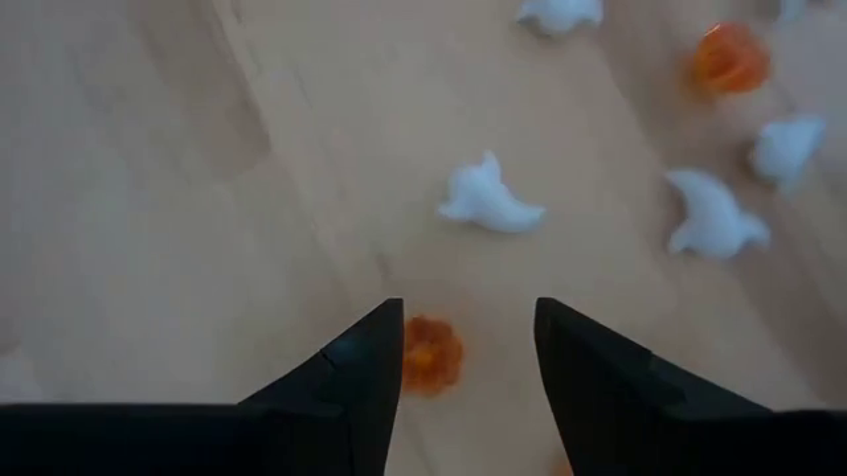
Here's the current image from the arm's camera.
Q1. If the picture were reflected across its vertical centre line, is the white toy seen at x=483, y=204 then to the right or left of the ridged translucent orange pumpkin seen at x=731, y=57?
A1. right

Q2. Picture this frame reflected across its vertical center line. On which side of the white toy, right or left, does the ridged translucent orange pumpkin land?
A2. left

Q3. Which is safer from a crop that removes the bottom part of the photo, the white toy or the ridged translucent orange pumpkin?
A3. the ridged translucent orange pumpkin

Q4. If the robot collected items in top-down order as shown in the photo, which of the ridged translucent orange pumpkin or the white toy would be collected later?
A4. the white toy

